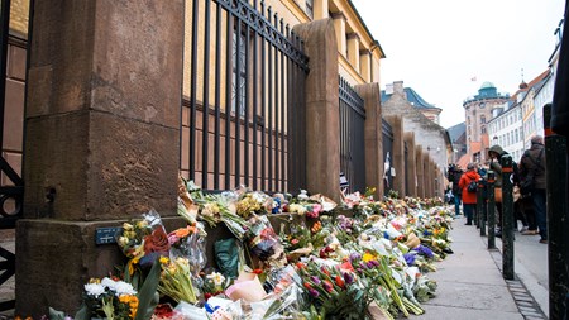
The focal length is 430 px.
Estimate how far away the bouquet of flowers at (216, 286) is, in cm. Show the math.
Opposite edges: (203, 283), (230, 283)
Physical span ≈ 17.9 cm
Span in the image = 230 - 203 = 27 px
Distance = focal length · physical span / span in the image = 430 · 17.9 / 27 = 285.1 cm
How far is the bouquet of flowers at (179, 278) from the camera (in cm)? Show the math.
Opposite edges: (178, 257), (178, 302)
Physical span ≈ 26.5 cm
Span in the image = 302 - 257 = 45 px
Distance = focal length · physical span / span in the image = 430 · 26.5 / 45 = 253.2 cm
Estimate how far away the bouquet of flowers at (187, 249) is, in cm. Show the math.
Opposite edges: (194, 225), (194, 276)
Physical span ≈ 34.0 cm
Span in the image = 276 - 225 = 51 px
Distance = focal length · physical span / span in the image = 430 · 34.0 / 51 = 286.7 cm
